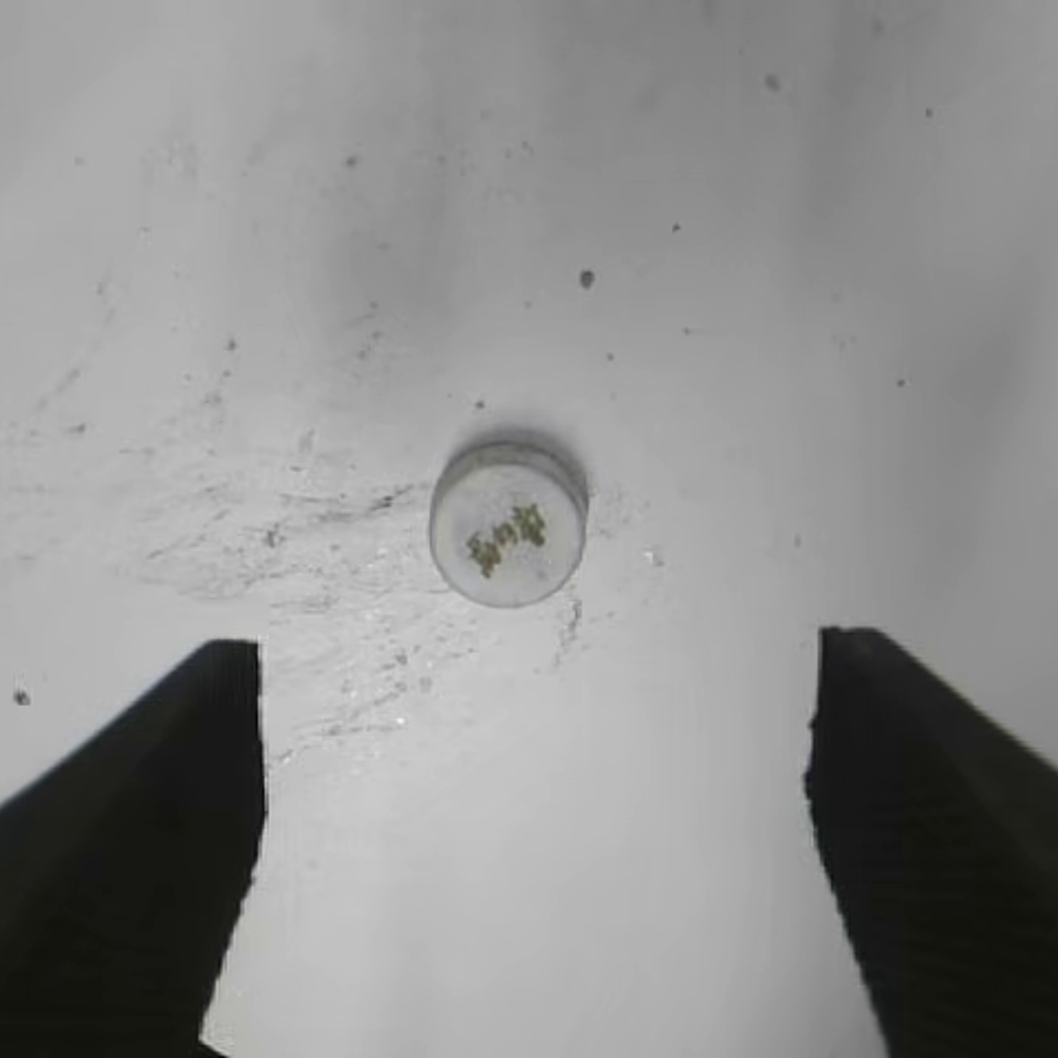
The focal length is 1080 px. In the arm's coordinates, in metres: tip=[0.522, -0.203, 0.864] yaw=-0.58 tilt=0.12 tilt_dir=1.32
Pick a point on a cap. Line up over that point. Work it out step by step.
Cap: at (505, 521)
Spot straight below the gripper: (555, 493)
Error right in the image ≈ -0.009 m
Error up in the image ≈ -0.005 m
Image right, in the arm's axes = (cos(yaw), sin(yaw)) = (cos(-0.58), sin(-0.58)) = (0.836, -0.548)
Image up, in the arm's axes = (-sin(yaw), cos(yaw)) = (0.548, 0.836)
Move = error right × image right + error up × image up = -0.009 × (0.836, -0.548) + (-0.005) × (0.548, 0.836) = (-0.010, 0.001) m
Goal = tip + move = (0.522, -0.203) + (-0.010, 0.001) = (0.512, -0.202) m
Distance to move = √((-0.010)² + 0.001²) = 0.010 m
Lined up already (within 0.02 m)? 0.010 < 0.02, so yes
